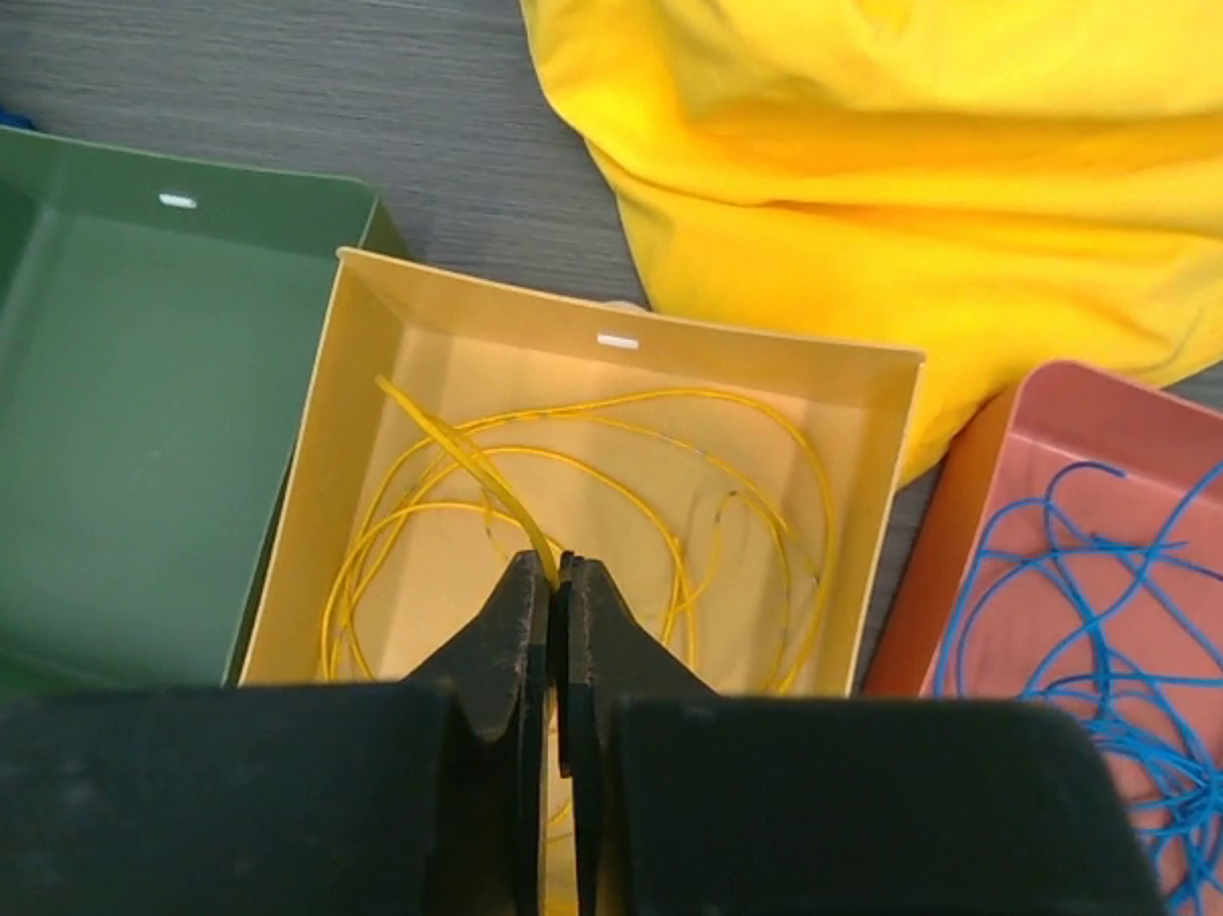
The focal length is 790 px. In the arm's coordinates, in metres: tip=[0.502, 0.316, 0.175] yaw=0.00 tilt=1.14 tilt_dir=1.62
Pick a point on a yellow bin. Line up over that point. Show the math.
Yellow bin: pixel (476, 348)
Spot straight below the gripper: (615, 636)
Error right in the picture: about -0.053 m
Error up in the picture: about 0.110 m
Picture right, in the arm's axes = (cos(yaw), sin(yaw)) = (cos(0.00), sin(0.00)) = (1.000, 0.000)
Picture up, in the arm's axes = (-sin(yaw), cos(yaw)) = (0.000, 1.000)
Move = error right * picture right + error up * picture up = -0.053 * (1.000, 0.000) + 0.110 * (0.000, 1.000) = (-0.053, 0.110) m
Target = tip + move = (0.502, 0.316) + (-0.053, 0.110) = (0.449, 0.426) m
Length of the move = sqrt((-0.053)^2 + 0.110^2) = 0.122 m
Lined up before moving (within 0.02 m)? 0.122 >= 0.02, so no
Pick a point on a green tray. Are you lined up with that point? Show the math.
Green tray: pixel (128, 302)
Spot straight below the gripper: (615, 636)
Error right in the picture: about -0.208 m
Error up in the picture: about 0.140 m
Picture right, in the arm's axes = (cos(yaw), sin(yaw)) = (cos(0.00), sin(0.00)) = (1.000, 0.000)
Picture up, in the arm's axes = (-sin(yaw), cos(yaw)) = (0.000, 1.000)
Move = error right * picture right + error up * picture up = -0.208 * (1.000, 0.000) + 0.140 * (0.000, 1.000) = (-0.208, 0.140) m
Target = tip + move = (0.502, 0.316) + (-0.208, 0.140) = (0.294, 0.456) m
Length of the move = sqrt((-0.208)^2 + 0.140^2) = 0.251 m
Lined up (within 0.02 m)? 0.251 >= 0.02, so no
